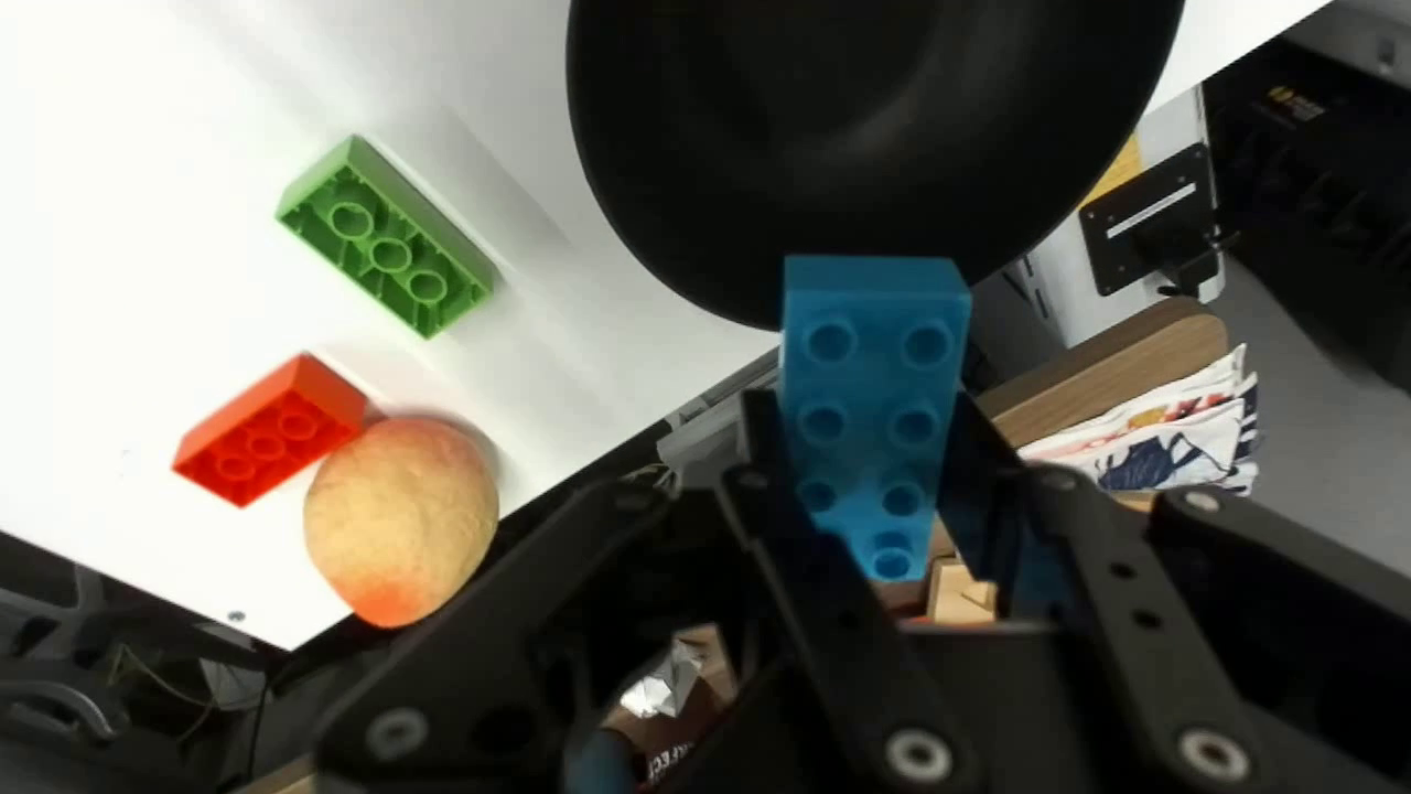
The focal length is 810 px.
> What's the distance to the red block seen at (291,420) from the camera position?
30.6 centimetres
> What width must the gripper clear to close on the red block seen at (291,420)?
3.6 centimetres
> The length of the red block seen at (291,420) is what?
6.8 centimetres
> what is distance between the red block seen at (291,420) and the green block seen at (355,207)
9.7 centimetres
